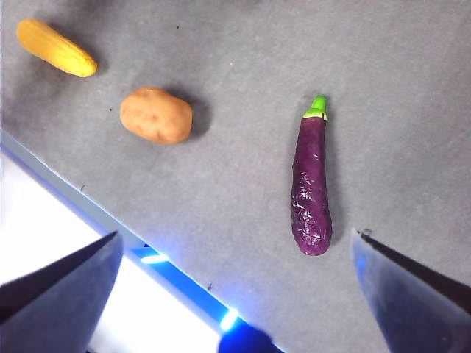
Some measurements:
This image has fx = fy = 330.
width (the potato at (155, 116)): 6 centimeters
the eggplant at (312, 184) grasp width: 3 centimeters
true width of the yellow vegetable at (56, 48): 4 centimeters
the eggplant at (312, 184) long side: 15 centimeters
